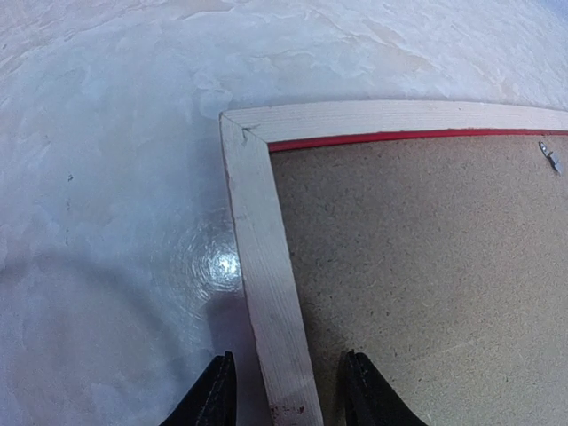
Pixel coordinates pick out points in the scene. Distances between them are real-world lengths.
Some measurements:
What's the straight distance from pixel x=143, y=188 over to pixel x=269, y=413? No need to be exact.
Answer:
Around 4 inches, point to point.
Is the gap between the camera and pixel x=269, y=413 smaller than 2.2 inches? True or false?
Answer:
false
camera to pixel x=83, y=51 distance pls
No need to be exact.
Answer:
Estimated at 5 inches.
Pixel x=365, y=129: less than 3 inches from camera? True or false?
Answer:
false
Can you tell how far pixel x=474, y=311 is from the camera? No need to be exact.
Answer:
The camera is 5 inches from pixel x=474, y=311.
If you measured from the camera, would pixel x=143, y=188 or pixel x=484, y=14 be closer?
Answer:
Pixel x=143, y=188 is in front.
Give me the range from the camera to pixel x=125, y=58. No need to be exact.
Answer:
Its depth is about 5 inches.
